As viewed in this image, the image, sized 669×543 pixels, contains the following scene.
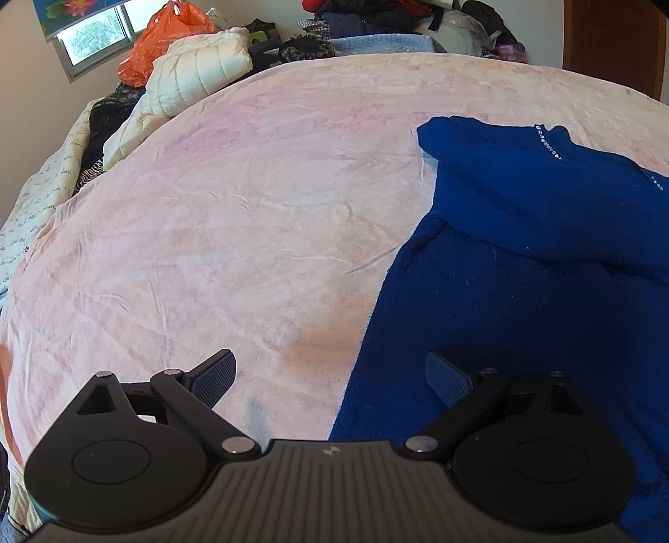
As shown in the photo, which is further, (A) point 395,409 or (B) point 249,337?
(B) point 249,337

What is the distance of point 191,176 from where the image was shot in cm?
34.1

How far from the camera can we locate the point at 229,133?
1.315 feet

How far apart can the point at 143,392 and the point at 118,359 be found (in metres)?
0.157

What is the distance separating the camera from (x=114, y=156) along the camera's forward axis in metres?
0.568

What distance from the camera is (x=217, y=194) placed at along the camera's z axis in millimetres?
299

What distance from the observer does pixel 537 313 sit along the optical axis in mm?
152

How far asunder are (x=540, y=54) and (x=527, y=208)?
2.333 metres

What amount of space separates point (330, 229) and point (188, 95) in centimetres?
63.9

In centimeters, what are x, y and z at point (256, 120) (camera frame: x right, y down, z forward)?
(-10.9, -23.2, 40.8)

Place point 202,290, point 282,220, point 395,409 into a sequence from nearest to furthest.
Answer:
point 395,409, point 202,290, point 282,220

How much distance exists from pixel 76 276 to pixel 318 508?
1.231 ft

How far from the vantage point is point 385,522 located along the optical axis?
38 mm

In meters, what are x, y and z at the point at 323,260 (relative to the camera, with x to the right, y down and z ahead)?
(-0.006, -0.013, 0.217)

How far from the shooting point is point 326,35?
1302mm

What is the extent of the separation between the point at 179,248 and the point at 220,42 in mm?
685

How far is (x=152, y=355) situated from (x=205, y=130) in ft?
1.280

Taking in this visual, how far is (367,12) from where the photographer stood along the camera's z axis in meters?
1.159

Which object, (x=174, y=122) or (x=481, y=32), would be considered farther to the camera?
(x=481, y=32)

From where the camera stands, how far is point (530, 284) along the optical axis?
6.45 inches

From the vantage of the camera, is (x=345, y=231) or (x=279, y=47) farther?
(x=279, y=47)

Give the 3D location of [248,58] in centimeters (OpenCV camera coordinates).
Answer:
(-19.5, -51.9, 58.4)

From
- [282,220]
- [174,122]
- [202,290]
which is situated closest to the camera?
[202,290]
